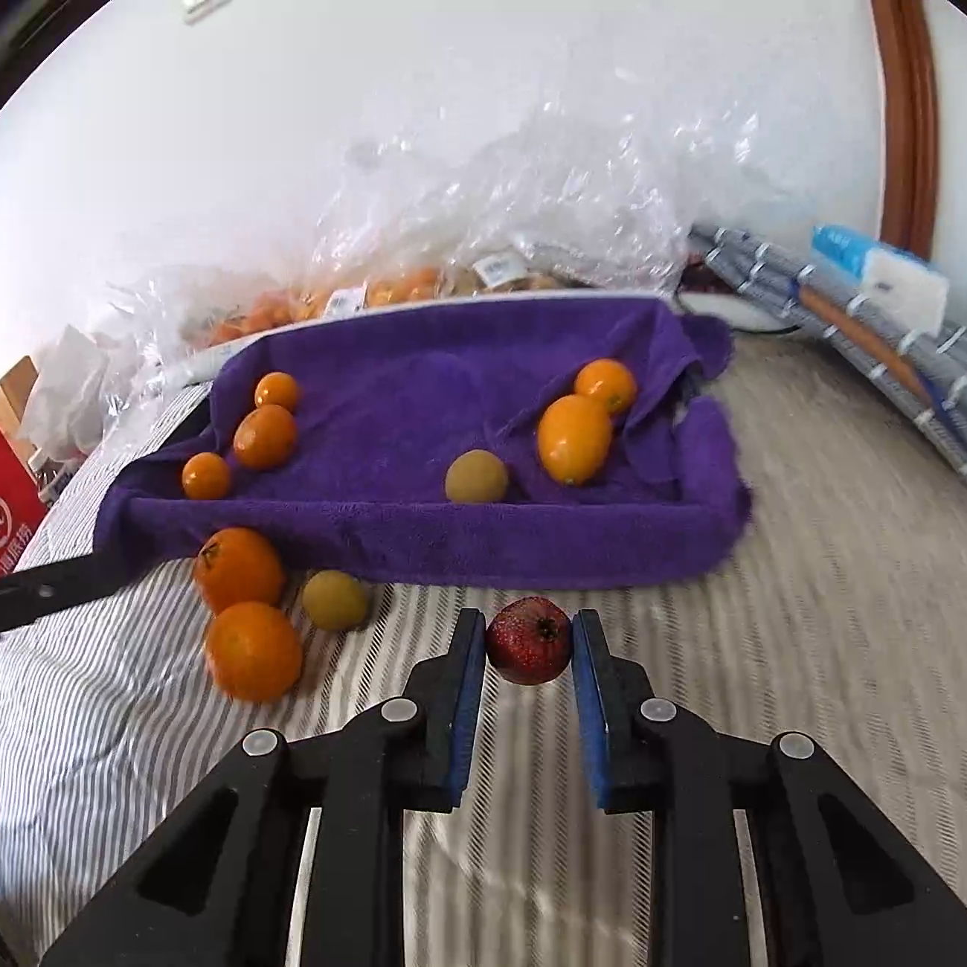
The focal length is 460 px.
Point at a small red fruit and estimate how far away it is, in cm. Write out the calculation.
Location: (529, 639)
Opposite edges: (527, 596), (530, 686)
Apparent size = √((530 − 527)² + (686 − 596)²) = 90 px
True size ≈ 2.3 cm
Distance from the camera = focal length × true size ÷ apparent size = 460 × 2.3 ÷ 90 = 11.8 cm
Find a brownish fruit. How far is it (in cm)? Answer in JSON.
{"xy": [335, 599], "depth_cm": 16.2}
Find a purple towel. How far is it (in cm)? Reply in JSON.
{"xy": [430, 387], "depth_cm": 28.3}
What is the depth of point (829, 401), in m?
0.249
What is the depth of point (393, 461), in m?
0.236
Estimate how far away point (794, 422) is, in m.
0.236
